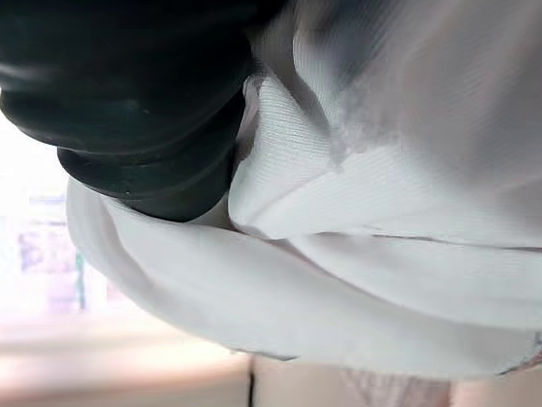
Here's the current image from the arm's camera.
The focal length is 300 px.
**Find the distance between the spot at 143,205 and the camera. Give it in cm.**
7.9 cm

**Check whether the distance from the camera to the spot at 136,152 exceeds 3.1 cm. (Y/N)**
Y

**The spot at 171,311 and the spot at 368,178: which is further from the camera?**
the spot at 171,311

**What's the camera's distance to the spot at 389,86? Give it in cm.**
6.4 cm

**Range to the spot at 377,115? Give it in cm.**
6.4 cm

